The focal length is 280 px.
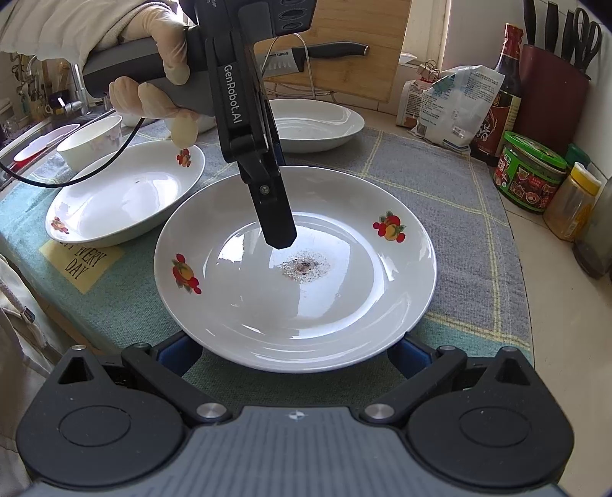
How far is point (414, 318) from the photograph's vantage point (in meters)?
0.117

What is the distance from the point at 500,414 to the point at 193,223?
0.179 m

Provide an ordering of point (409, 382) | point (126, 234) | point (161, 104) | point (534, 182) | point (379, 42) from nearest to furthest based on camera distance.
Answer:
point (409, 382)
point (161, 104)
point (126, 234)
point (534, 182)
point (379, 42)

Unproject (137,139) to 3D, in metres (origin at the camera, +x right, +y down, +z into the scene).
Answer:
(-0.248, -0.187, 0.368)

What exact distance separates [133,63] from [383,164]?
0.911 ft

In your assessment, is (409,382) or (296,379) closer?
(409,382)

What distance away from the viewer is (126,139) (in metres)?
0.365

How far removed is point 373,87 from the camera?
1.178 ft

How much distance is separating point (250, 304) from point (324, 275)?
46 mm

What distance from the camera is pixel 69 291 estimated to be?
6.82 inches

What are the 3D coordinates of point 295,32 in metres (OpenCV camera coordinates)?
(0.000, -0.179, 0.173)

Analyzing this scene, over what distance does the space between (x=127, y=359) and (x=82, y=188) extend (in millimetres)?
279

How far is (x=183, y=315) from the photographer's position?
0.385 feet

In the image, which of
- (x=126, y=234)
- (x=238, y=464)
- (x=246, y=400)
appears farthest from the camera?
(x=126, y=234)

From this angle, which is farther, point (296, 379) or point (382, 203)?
point (382, 203)

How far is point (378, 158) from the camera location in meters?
0.321

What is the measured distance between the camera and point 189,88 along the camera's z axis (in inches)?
6.14

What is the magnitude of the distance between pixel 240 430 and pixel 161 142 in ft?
1.059

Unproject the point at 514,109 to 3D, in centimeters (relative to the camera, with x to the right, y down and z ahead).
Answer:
(31.2, -21.5, 27.4)

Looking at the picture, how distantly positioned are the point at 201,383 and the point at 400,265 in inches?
5.15

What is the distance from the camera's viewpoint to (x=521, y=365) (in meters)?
0.062

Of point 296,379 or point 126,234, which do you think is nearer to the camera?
point 296,379

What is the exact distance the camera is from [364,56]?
332mm
